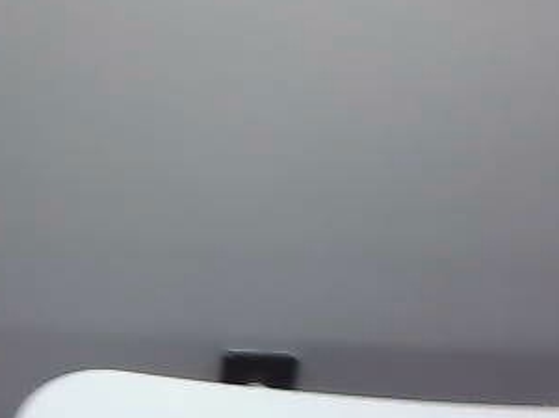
Prompt: is the camera less than 56 centimetres away from the point at (45, 233)
Response: No

Prompt: dist the point at (350, 205) to the point at (221, 173)? In centimeters, please. A rough figure will do. Don't use digits.
Response: Fourteen centimetres

Prompt: How far from the point at (45, 233) is the point at (140, 244)? In centimeters, please. A rough figure will do. Don't use digits.
Response: Ten centimetres

Prompt: Tell me the distance from the viewpoint to the point at (454, 90). In centimeters, please. A rough figure will do. Don't use digits.
Response: Eighty-one centimetres

Prompt: From the point at (82, 158), how far is the point at (454, 90)? In centimeters, please. A rough figure will do. Don't use digits.
Response: Thirty-six centimetres

